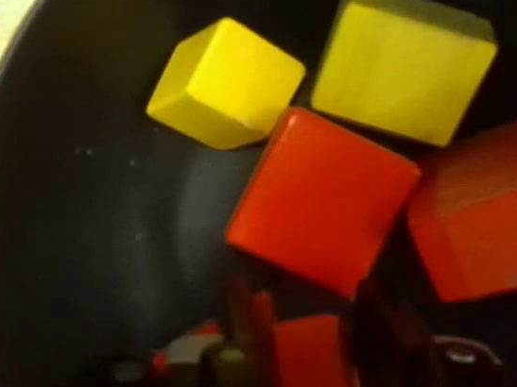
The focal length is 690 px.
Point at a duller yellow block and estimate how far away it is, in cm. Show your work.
Position in the image: (404, 61)
Opposite edges: (328, 41), (477, 89)
Span in the image = √((477 − 328)² + (89 − 41)²) = 157 px
Real span ≈ 3.7 cm
Depth = focal length × real span ÷ span in the image = 690 × 3.7 ÷ 157 = 16.3 cm
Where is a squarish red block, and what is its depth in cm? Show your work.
Position in the image: (324, 199)
Opposite edges: (288, 271), (356, 135)
Span in the image = √((356 − 288)² + (271 − 135)²) = 152 px
Real span ≈ 3.6 cm
Depth = focal length × real span ÷ span in the image = 690 × 3.6 ÷ 152 = 16.3 cm
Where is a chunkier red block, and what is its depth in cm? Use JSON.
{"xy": [512, 209], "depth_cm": 15.7}
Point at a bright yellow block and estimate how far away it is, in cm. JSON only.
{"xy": [230, 87], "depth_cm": 16.2}
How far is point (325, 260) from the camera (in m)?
0.169
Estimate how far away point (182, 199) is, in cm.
20.1
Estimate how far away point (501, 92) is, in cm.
18.0
